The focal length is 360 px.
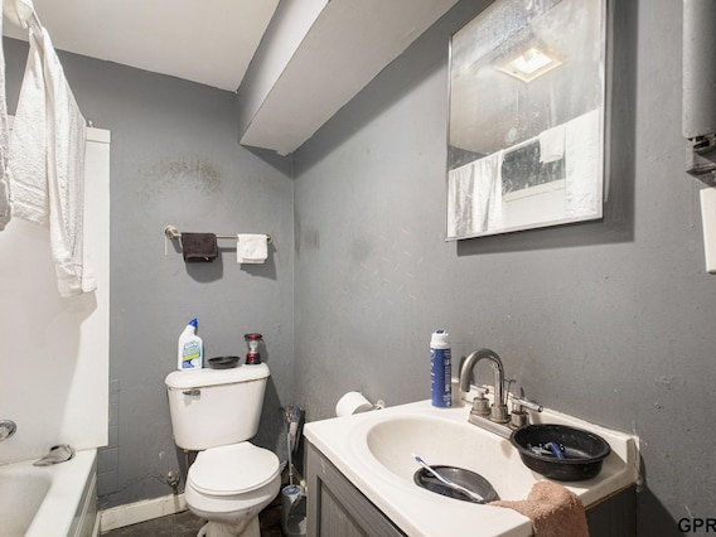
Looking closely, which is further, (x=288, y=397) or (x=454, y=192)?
(x=288, y=397)

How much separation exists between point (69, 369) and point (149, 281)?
0.53 m

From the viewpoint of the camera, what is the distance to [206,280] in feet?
6.73

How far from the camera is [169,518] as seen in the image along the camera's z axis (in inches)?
74.0

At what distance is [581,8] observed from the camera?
755mm

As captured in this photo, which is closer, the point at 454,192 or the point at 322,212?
the point at 454,192

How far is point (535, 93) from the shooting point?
33.5 inches

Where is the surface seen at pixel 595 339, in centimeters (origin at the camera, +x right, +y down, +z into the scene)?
(49, 15, 74)

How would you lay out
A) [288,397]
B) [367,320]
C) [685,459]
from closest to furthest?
[685,459], [367,320], [288,397]

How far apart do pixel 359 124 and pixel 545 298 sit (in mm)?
1116

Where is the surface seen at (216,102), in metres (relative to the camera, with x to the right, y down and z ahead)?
(-0.83, -0.97, 2.13)

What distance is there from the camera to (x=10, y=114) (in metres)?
1.67

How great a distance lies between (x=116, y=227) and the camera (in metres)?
1.86

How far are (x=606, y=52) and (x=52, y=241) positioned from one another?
1676mm

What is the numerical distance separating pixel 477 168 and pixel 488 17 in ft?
1.29

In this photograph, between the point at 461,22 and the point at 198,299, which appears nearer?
the point at 461,22

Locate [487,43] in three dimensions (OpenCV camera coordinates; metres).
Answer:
(0.35, -0.60, 0.97)

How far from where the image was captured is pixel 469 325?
1.03m

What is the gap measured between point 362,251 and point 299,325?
851 millimetres

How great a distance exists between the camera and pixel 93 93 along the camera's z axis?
6.05ft

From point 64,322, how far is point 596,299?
214cm

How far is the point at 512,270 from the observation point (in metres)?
0.92

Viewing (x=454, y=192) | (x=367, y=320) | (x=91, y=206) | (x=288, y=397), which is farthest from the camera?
(x=288, y=397)
